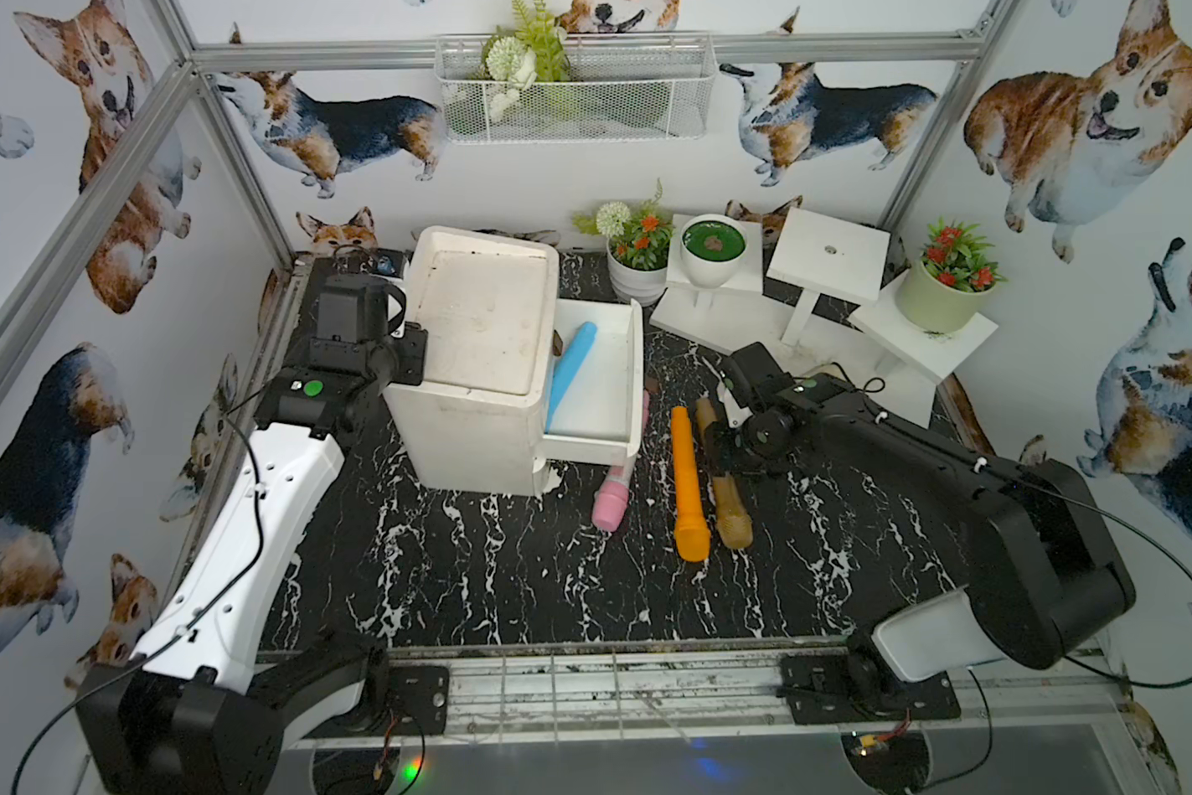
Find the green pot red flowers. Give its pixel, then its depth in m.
(939, 294), 0.845 m
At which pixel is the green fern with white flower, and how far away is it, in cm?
(512, 67), 83.5 cm
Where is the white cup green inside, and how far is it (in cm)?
(712, 247), 92.5 cm
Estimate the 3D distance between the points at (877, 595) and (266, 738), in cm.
74.9
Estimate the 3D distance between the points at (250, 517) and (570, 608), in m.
0.506
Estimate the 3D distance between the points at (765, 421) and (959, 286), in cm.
38.4
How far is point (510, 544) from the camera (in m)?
0.877
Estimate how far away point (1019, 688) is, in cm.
77.2
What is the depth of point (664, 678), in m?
0.771
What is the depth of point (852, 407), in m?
0.623
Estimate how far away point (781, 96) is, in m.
1.032
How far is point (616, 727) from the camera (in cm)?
74.0
